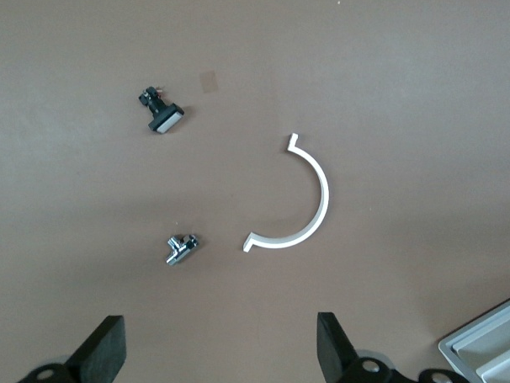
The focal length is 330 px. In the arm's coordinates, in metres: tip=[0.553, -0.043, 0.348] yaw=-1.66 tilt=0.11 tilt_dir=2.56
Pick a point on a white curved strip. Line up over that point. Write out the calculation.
White curved strip: pixel (256, 240)
Spot straight below the gripper: (248, 195)
Offset right in the image ≈ 0.011 m
Offset up in the image ≈ -0.068 m
Image right, in the arm's axes = (cos(yaw), sin(yaw)) = (cos(-1.66), sin(-1.66)) = (-0.089, -0.996)
Image up, in the arm's axes = (-sin(yaw), cos(yaw)) = (0.996, -0.089)
Move = offset right × image right + offset up × image up = 0.011 × (-0.089, -0.996) + (-0.068) × (0.996, -0.089) = (-0.069, -0.005) m
New position = tip + move = (0.553, -0.043) + (-0.069, -0.005) = (0.484, -0.048) m
Length of the move = √((-0.069)² + (-0.005)²) = 0.069 m
Already lined up (within 0.02 m)? 0.069 ≥ 0.02, so no
